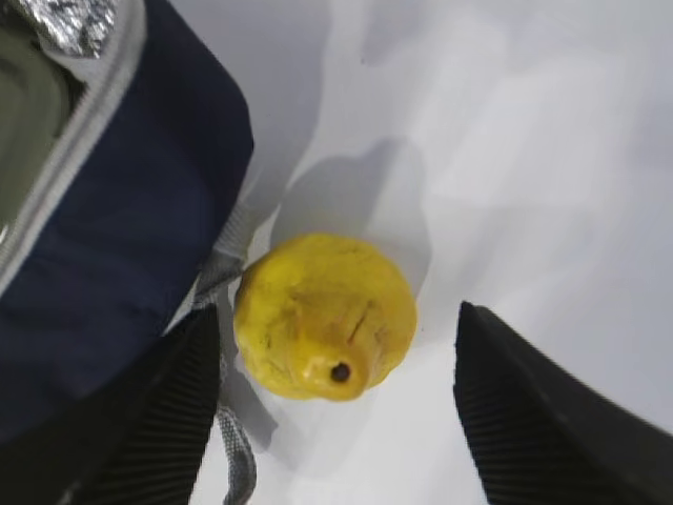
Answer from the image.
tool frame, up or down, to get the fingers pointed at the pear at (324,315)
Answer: Down.
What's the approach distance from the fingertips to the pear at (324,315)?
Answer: Roughly 6.5 cm.
